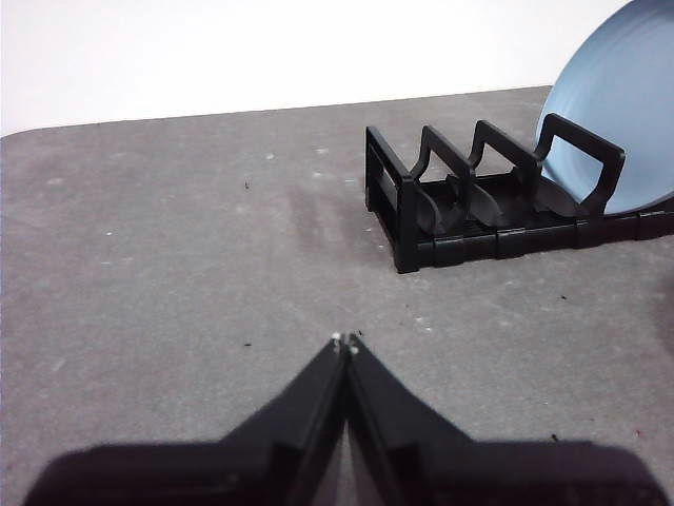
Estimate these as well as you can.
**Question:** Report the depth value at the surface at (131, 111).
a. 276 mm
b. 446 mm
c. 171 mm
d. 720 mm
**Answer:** d.

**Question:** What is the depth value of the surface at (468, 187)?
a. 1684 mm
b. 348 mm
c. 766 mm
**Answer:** b.

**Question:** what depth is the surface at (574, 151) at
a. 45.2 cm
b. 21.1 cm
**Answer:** a.

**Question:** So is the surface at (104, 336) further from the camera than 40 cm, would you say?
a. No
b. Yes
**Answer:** a.

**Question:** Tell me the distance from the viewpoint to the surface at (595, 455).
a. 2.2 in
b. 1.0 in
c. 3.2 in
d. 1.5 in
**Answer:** a.

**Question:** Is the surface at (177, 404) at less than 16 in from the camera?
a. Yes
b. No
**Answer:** a.

